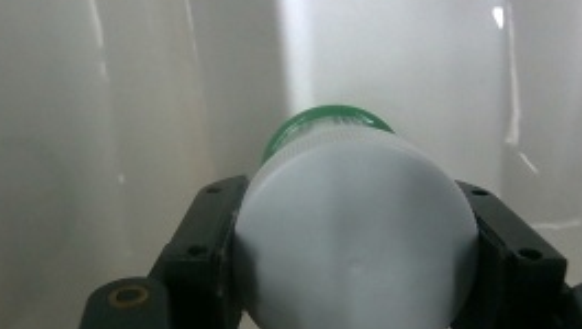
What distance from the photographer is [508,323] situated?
0.073 metres

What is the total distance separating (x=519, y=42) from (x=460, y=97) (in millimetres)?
27

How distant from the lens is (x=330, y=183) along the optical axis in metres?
0.078

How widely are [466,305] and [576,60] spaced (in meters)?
0.125

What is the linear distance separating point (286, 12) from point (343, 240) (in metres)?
0.109

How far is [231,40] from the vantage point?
0.170 metres

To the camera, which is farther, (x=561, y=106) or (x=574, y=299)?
(x=561, y=106)

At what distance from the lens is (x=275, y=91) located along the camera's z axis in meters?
0.175

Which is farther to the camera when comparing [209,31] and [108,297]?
[209,31]

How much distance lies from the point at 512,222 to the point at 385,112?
0.317ft

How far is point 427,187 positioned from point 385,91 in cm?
10.1

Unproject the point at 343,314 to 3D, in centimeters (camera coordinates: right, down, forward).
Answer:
(0.9, 2.7, 8.3)

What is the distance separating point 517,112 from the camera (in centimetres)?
17.5

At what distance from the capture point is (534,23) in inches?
6.54

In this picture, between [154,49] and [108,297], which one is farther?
[154,49]

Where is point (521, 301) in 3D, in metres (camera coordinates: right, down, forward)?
(0.036, 0.021, 0.073)

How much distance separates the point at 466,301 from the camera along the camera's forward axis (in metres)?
0.085

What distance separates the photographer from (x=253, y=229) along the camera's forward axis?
81 millimetres

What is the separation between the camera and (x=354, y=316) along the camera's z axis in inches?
3.26

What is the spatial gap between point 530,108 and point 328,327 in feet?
0.430

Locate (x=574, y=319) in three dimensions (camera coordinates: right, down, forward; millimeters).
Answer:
(40, 22, 66)
